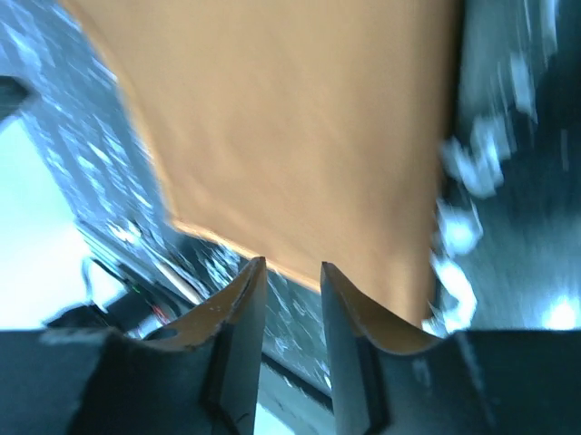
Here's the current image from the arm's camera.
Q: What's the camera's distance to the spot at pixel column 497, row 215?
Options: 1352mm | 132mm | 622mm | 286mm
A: 132mm
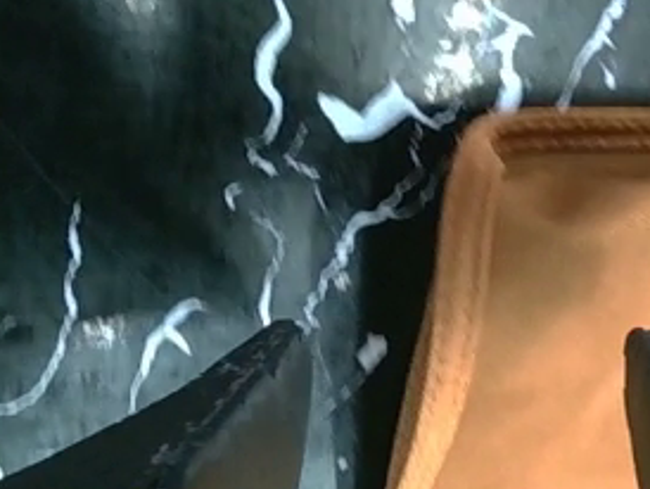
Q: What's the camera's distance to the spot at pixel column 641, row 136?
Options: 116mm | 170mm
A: 170mm
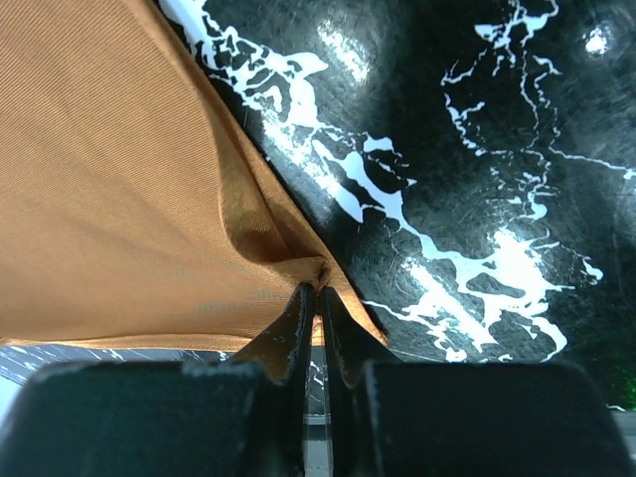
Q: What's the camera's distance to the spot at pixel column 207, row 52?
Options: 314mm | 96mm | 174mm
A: 96mm
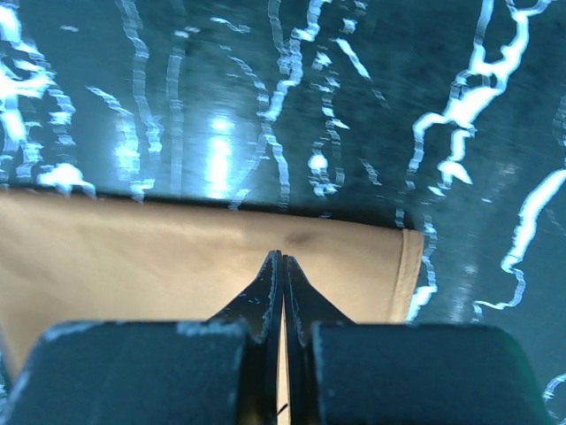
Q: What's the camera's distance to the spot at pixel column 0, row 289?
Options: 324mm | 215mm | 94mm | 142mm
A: 215mm
